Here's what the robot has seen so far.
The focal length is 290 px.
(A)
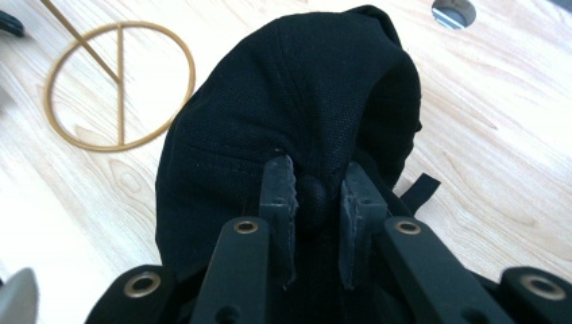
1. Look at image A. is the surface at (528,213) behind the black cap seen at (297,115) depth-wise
Yes.
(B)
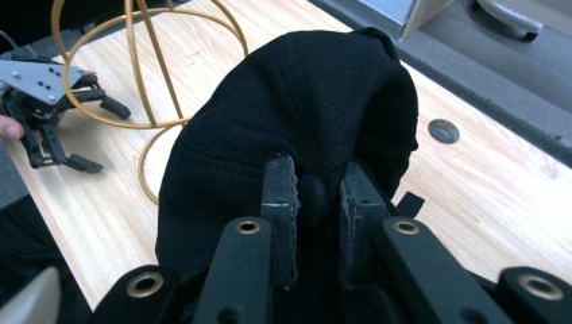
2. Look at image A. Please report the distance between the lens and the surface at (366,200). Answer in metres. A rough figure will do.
0.07
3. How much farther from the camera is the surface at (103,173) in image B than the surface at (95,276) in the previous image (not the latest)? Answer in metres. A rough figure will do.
0.15
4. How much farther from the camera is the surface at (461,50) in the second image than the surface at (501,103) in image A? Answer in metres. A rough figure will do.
1.24
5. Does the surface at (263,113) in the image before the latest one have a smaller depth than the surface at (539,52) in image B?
Yes.
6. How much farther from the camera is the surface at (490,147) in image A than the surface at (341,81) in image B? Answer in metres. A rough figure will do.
0.18
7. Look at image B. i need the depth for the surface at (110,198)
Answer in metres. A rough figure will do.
0.38
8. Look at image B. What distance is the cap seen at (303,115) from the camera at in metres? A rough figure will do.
0.11
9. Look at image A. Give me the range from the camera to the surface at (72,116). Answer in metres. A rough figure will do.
0.30
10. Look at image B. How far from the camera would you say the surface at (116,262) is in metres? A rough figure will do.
0.34
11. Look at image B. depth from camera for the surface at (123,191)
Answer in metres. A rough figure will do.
0.39
